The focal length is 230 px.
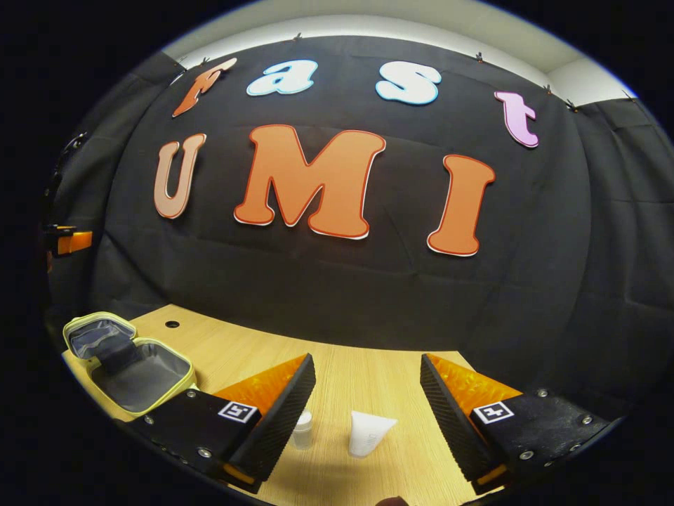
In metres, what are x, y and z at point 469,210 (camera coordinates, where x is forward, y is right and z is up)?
(0.506, 0.341, 0.130)

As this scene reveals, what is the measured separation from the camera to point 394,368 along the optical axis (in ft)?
1.753

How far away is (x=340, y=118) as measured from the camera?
498 millimetres

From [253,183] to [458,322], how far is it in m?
0.745

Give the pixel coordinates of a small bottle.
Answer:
(301, 429)

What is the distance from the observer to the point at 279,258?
0.592 m

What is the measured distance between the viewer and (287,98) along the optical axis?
50.1cm

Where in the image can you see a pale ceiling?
(408, 13)

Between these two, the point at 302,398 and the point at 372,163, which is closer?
the point at 302,398

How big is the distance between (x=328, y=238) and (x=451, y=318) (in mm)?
445

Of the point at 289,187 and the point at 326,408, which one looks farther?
the point at 289,187

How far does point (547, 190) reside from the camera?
0.457m

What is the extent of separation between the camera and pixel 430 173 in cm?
50.0

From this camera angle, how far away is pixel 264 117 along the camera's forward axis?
0.517 metres

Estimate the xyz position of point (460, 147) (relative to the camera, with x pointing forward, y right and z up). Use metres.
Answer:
(0.476, 0.320, 0.327)

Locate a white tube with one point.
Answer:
(367, 433)

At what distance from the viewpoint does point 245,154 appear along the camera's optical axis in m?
0.542

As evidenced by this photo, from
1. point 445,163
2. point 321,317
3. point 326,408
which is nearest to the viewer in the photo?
point 326,408

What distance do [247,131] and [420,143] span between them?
485mm

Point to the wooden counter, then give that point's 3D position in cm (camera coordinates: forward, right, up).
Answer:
[349, 365], at (54.4, 2.7, -34.8)

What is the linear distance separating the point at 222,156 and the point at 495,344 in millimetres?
1111
